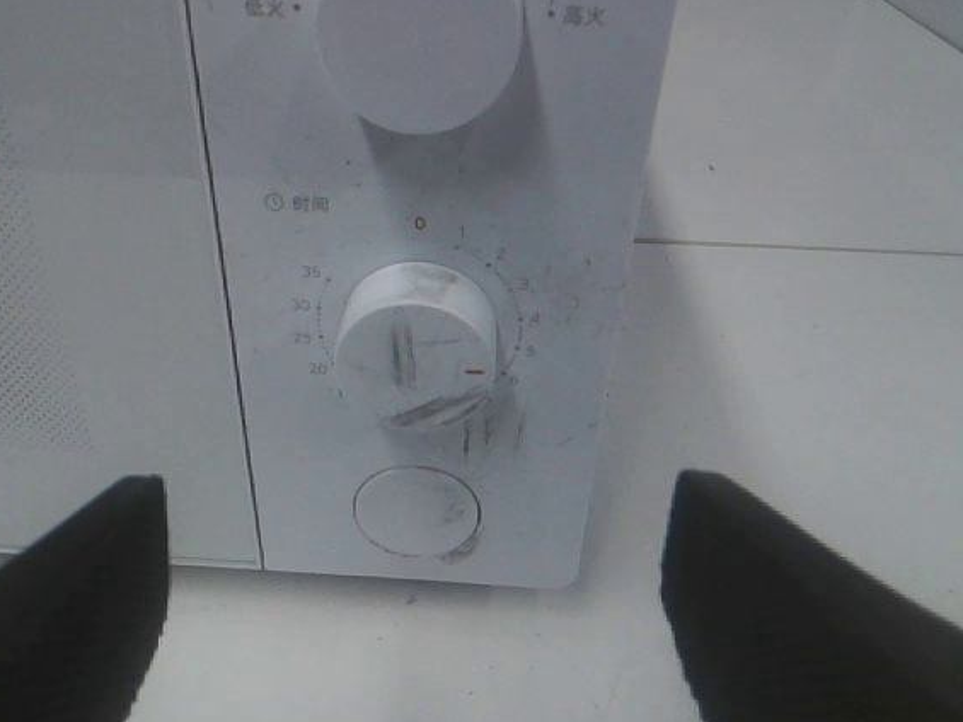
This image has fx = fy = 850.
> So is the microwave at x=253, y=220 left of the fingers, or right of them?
left
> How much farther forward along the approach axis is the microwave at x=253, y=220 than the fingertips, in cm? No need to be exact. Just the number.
9
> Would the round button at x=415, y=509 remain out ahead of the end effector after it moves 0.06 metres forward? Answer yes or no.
Yes.
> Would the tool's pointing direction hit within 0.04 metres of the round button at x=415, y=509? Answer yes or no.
No.
